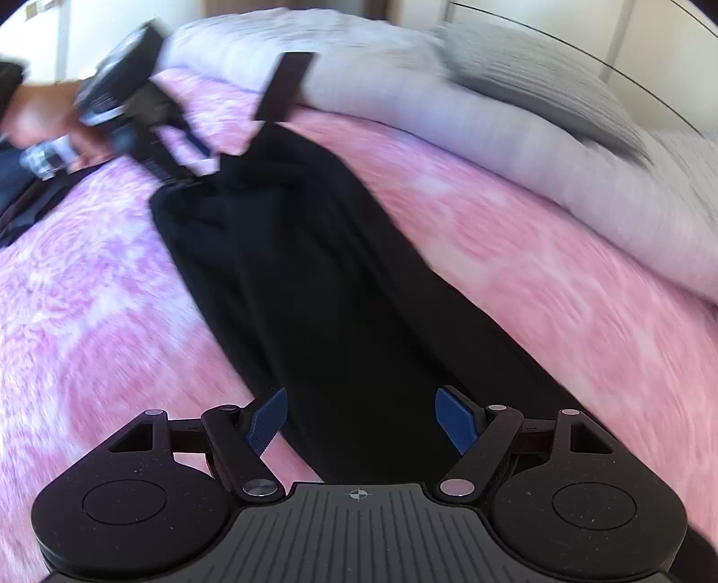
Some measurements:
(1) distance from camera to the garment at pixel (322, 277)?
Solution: 292 mm
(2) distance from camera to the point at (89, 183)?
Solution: 382 mm
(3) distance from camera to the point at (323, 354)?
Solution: 256 mm
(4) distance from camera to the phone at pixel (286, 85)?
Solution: 494 mm
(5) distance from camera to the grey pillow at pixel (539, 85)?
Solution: 357 mm
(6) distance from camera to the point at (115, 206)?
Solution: 356 mm
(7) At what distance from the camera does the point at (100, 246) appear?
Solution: 314 mm
